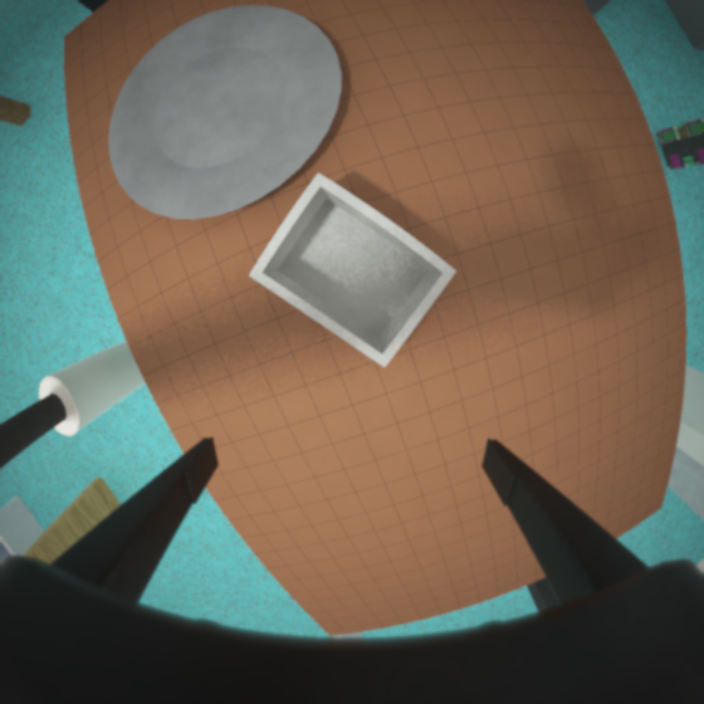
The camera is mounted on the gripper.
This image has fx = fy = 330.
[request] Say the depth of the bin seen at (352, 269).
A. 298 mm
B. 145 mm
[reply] A. 298 mm
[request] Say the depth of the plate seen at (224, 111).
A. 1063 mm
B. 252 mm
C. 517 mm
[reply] B. 252 mm
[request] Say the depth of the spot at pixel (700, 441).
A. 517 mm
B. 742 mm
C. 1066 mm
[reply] A. 517 mm
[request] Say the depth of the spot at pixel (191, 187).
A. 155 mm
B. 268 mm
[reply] B. 268 mm
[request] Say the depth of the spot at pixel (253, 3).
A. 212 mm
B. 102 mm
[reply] A. 212 mm
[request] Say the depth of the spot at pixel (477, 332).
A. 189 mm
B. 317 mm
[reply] B. 317 mm
